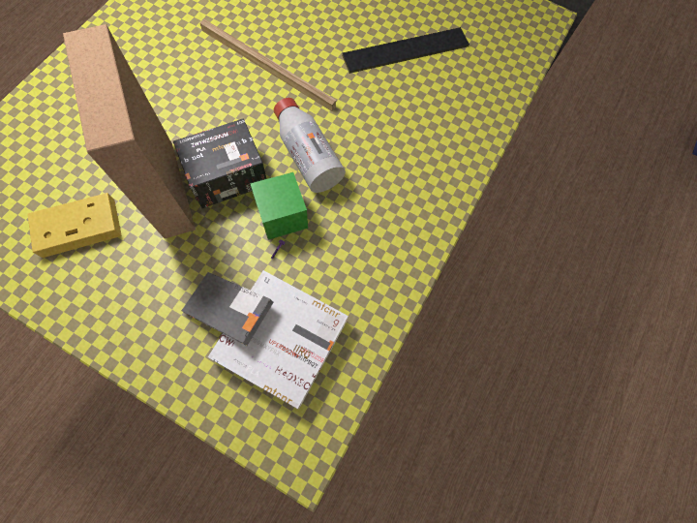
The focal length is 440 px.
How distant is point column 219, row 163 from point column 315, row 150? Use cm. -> 10.7 cm.
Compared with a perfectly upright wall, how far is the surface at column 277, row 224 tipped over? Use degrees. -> 0°.
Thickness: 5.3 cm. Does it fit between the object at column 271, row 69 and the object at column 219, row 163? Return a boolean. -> True
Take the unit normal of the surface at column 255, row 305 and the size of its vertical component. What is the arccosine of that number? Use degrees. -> 26°.
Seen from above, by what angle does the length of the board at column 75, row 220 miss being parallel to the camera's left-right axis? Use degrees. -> 19°.
